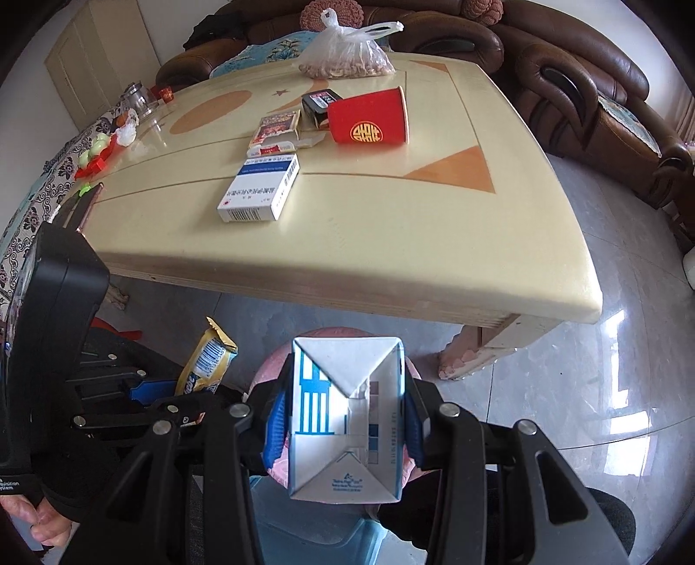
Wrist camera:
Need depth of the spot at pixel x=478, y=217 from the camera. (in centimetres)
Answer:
22.0
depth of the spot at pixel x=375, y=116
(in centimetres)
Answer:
23.6
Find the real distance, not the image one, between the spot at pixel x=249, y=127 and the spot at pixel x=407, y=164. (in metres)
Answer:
0.270
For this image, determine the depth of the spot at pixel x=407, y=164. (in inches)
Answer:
10.3
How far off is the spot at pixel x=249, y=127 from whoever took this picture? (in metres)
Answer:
0.350
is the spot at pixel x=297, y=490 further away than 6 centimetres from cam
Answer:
Yes.
